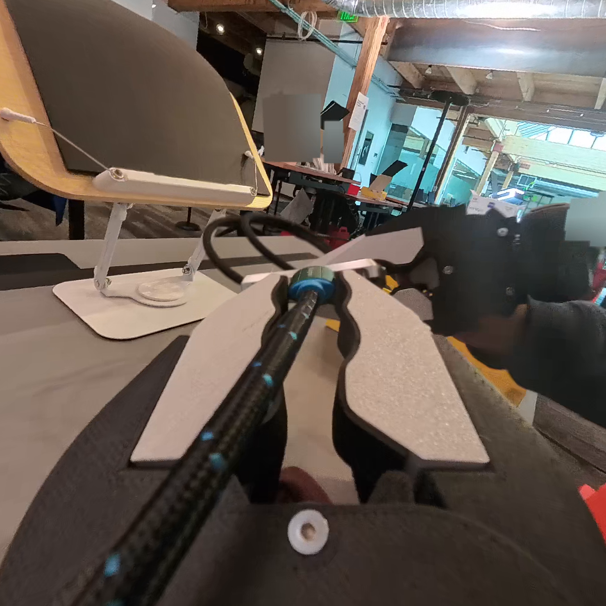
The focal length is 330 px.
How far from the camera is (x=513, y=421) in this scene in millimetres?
68

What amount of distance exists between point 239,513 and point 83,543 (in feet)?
0.080

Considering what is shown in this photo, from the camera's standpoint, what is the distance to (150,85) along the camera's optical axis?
0.428 m

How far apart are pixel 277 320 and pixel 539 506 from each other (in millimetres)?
73

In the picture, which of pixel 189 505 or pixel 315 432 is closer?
pixel 189 505

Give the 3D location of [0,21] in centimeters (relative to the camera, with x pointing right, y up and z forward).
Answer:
(-28.5, 26.4, 31.8)

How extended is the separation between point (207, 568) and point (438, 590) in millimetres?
31

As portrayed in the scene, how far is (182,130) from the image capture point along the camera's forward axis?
43.7cm

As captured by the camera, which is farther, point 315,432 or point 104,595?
point 315,432

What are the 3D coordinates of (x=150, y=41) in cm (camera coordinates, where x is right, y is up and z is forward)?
(-21.3, 36.5, 46.8)

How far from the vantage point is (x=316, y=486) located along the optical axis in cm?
26.4

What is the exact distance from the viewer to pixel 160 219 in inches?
137.70

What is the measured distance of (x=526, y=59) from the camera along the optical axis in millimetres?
3493

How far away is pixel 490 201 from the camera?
1675mm

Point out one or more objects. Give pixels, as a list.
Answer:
- HDMI cable [241, 411]

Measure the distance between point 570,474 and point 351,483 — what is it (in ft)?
5.631

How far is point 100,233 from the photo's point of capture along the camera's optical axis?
2.689 m
